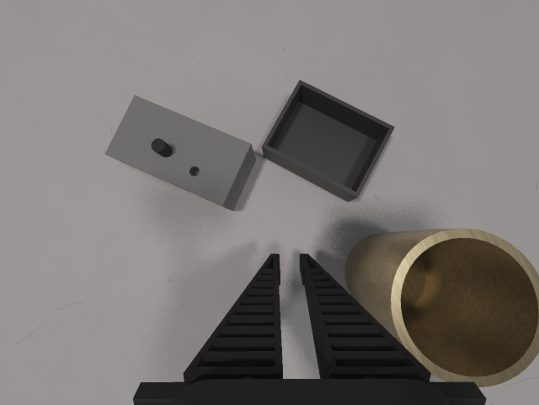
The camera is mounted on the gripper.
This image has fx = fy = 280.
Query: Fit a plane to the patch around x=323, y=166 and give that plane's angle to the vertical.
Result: ~90 deg
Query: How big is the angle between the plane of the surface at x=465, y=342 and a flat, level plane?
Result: ~89 deg
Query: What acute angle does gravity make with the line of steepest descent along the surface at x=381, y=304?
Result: ~0 deg
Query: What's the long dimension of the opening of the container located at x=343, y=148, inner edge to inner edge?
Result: ~73 mm
